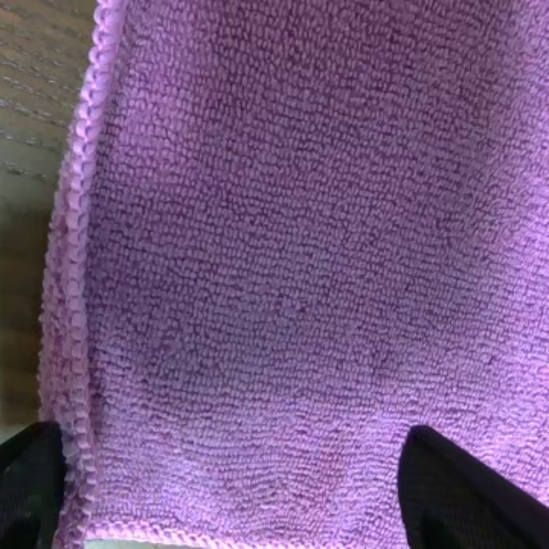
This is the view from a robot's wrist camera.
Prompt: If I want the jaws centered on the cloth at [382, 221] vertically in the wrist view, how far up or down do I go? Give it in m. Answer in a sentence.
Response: On the wrist cam picture, the cloth is away from where the fingers aim, vertically, by 0.036 m up.

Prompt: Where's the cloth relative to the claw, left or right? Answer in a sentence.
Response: To line up with the cloth, the gripper must shift right.

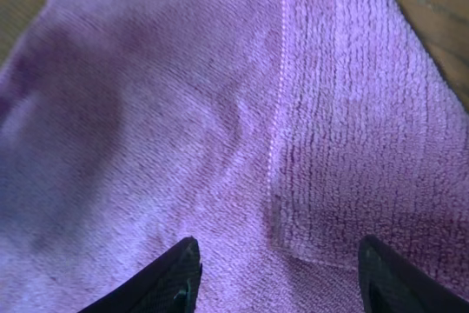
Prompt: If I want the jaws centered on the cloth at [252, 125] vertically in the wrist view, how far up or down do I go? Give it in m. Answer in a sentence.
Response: On the wrist cam picture, the cloth at [252, 125] is away from where the fingers aim, vertically, by 0.025 m up.

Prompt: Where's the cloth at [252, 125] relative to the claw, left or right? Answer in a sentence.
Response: To line up with the cloth at [252, 125], the gripper must shift left.

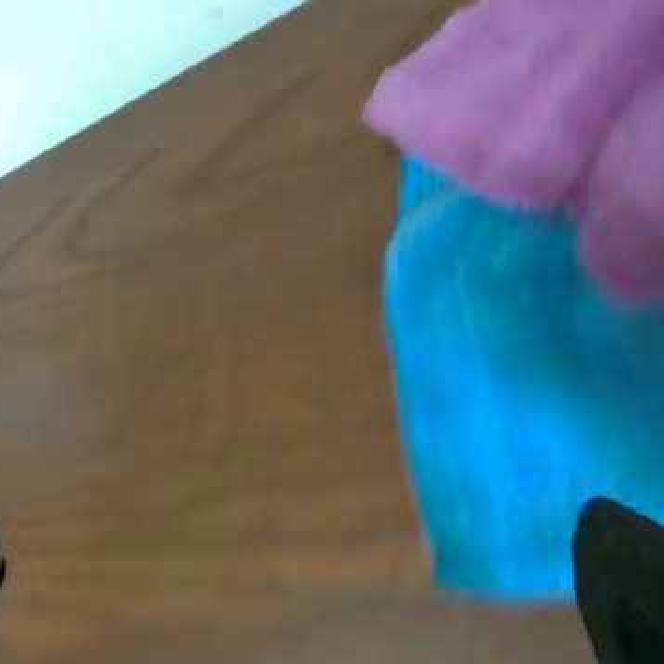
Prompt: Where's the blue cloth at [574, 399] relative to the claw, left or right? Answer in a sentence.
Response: To line up with the blue cloth, the gripper must shift right.

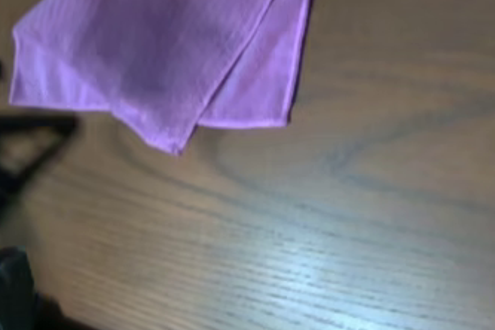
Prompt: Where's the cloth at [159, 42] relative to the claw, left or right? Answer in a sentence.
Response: To line up with the cloth at [159, 42], the gripper must shift left.

